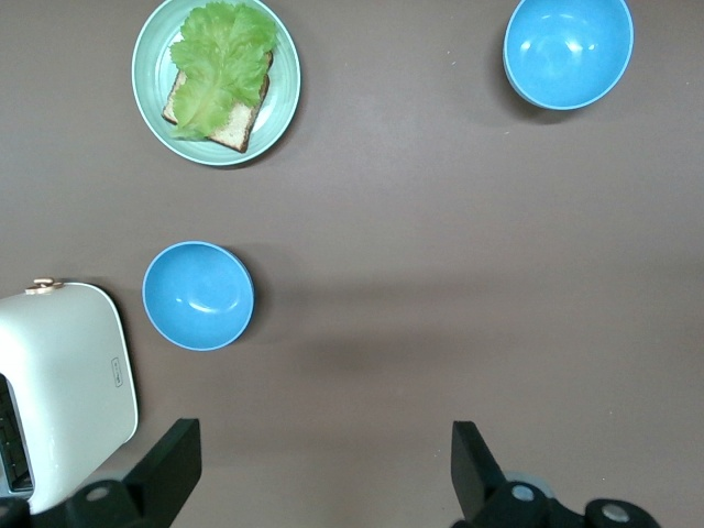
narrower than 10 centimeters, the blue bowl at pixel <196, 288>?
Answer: no
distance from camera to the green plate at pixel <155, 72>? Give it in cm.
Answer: 50.6
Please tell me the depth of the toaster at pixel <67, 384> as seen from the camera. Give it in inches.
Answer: 17.8
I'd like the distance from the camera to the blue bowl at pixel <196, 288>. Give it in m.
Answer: 0.546
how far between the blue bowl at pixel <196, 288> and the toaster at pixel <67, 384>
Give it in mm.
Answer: 171
